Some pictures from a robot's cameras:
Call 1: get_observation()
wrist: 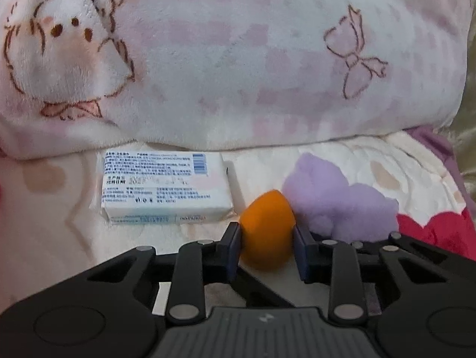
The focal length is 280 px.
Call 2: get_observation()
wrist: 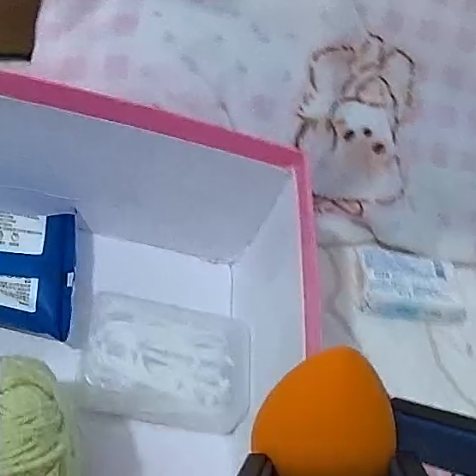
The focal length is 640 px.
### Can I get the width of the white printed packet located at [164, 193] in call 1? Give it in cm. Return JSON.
{"answer_cm": 4.5}

